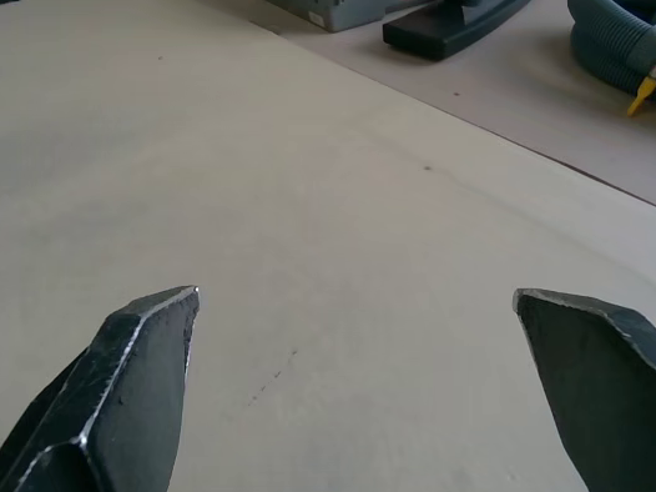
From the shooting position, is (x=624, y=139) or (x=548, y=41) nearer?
(x=624, y=139)

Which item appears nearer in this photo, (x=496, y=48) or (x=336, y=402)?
(x=336, y=402)

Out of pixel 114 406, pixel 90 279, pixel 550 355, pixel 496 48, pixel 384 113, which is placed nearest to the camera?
pixel 114 406

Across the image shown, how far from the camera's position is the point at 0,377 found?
0.17 meters

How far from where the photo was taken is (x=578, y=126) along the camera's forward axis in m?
0.29

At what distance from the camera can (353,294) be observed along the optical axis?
20.4cm

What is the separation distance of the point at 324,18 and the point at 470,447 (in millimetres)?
351

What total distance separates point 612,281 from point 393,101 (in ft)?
0.58

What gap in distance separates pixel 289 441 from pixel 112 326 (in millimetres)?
102

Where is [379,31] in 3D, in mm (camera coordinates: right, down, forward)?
(44, -180, 407)

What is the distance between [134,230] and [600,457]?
0.673ft

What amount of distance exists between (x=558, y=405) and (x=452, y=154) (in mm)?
206

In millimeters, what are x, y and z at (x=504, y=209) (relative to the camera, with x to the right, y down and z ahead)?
(88, -18, 242)

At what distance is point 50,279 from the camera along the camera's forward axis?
0.20 m

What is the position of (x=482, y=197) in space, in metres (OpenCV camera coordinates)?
(0.078, -0.024, 0.248)

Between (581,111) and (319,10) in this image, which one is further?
(319,10)

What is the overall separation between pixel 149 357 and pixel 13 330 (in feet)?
0.48

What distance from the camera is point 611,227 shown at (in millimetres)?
231

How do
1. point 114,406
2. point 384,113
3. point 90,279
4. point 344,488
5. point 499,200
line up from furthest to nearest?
point 384,113
point 499,200
point 90,279
point 344,488
point 114,406

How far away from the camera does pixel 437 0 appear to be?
0.41m

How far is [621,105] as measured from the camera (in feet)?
1.03

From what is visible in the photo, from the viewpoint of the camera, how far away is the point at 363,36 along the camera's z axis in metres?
0.40

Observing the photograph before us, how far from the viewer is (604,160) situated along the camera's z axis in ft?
0.89
